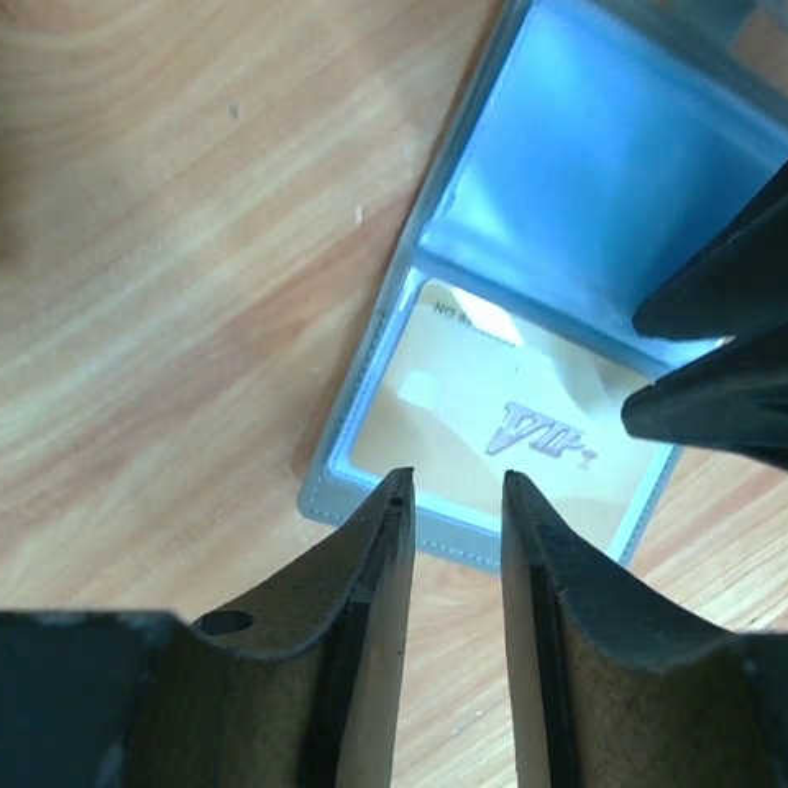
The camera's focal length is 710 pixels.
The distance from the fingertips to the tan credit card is 2.0 inches.
